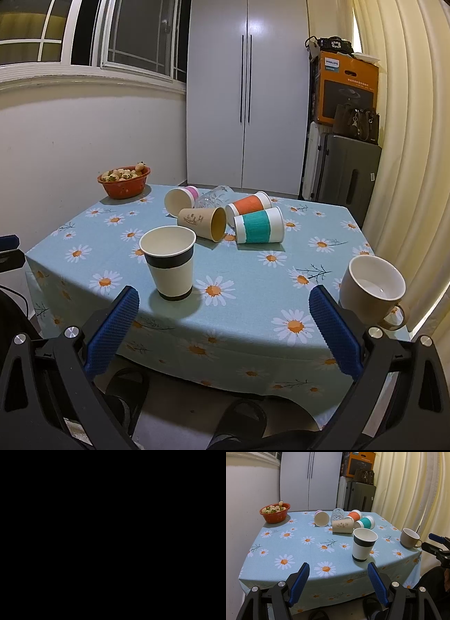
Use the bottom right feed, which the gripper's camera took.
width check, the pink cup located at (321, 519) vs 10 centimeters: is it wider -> No
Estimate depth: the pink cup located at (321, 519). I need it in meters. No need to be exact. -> 0.47 meters
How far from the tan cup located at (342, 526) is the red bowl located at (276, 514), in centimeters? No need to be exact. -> 33 centimeters
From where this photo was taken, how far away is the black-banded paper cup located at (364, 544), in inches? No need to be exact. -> 11 inches
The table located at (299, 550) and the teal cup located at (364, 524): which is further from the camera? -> The teal cup
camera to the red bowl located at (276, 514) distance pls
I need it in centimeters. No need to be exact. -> 42 centimeters
